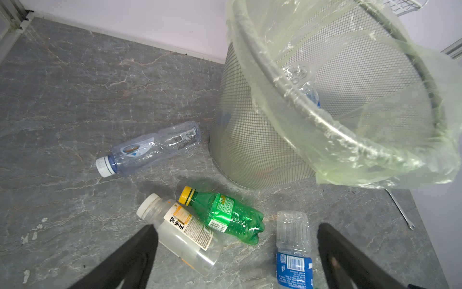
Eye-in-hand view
To drag a cursor across this photo from the green bottle at pixel (228, 216) to the white cap at pixel (103, 166), which way would you move the mouse, left or right?
left

Copying the photo's arrangement of the white cap at pixel (103, 166) and the green bottle at pixel (228, 216) onto a shelf, which side would the white cap at pixel (103, 166) occupy, left or right?
left

If your eyes travel up the frame, which of the white cap at pixel (103, 166) or the green bottle at pixel (228, 216) is the final one they meet?
the white cap

